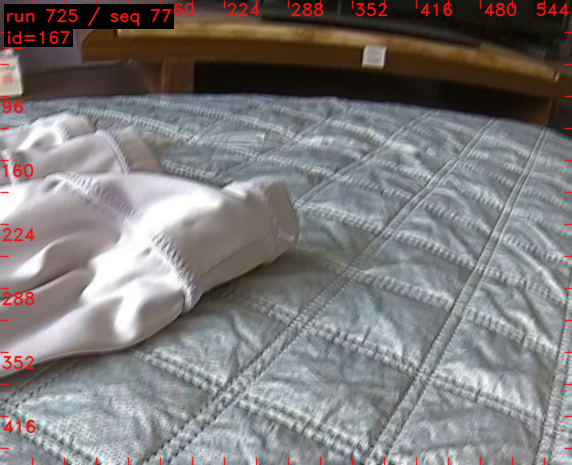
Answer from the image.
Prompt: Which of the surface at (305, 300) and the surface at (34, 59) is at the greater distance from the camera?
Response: the surface at (34, 59)

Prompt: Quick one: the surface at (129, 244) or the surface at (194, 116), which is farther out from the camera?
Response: the surface at (194, 116)

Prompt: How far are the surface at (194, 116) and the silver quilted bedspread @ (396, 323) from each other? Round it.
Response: 12 inches

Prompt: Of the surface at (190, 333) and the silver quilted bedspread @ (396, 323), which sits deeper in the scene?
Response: the silver quilted bedspread @ (396, 323)

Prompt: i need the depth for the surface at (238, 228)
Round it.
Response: 9 inches

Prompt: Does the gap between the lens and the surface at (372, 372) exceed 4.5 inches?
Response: yes

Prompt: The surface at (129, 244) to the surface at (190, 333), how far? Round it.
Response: 2 inches

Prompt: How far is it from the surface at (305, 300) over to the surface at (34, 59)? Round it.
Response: 44 inches

